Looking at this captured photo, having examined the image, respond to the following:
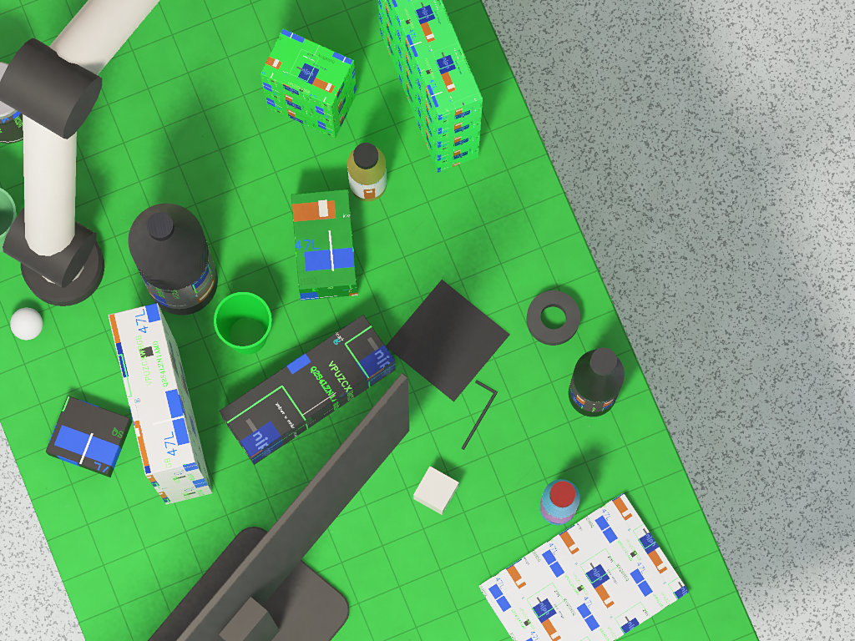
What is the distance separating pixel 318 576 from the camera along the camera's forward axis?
3.48 metres

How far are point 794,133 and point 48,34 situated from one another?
122.4 cm

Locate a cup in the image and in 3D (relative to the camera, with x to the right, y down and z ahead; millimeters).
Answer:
(243, 322), at (-228, 3, 3546)

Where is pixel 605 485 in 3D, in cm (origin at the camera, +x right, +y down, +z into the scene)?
(21.8, 20.2, 351.2)

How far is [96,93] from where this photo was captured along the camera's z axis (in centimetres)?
306.3

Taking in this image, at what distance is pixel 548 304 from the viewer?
11.599 ft

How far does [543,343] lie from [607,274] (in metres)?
0.71

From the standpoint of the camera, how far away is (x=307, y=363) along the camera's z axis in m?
3.47

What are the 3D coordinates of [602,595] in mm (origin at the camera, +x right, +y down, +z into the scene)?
(212, 333, 3474)

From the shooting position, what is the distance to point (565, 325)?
3.53 metres

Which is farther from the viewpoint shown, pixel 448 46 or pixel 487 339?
pixel 487 339

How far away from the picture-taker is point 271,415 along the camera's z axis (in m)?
3.46

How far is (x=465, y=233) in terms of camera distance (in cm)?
357.2

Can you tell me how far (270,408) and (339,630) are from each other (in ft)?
0.93

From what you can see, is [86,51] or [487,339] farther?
[487,339]

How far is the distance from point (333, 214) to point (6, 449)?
90.6 centimetres

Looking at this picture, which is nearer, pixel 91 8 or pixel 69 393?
pixel 91 8

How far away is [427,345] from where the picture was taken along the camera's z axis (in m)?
3.54
